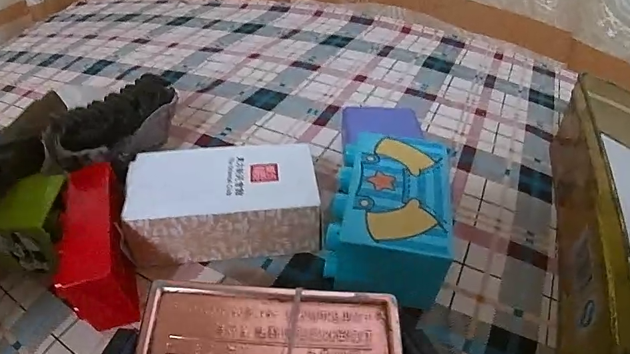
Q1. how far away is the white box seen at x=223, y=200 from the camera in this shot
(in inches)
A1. 6.0 in

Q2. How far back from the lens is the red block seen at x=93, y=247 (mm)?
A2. 135 mm

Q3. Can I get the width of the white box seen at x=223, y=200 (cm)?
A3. 4.8 cm

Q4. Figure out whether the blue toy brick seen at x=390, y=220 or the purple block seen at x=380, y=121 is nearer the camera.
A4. the blue toy brick

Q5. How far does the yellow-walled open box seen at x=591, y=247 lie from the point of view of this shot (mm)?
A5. 116 mm

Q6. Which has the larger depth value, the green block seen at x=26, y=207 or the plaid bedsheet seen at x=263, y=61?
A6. the plaid bedsheet

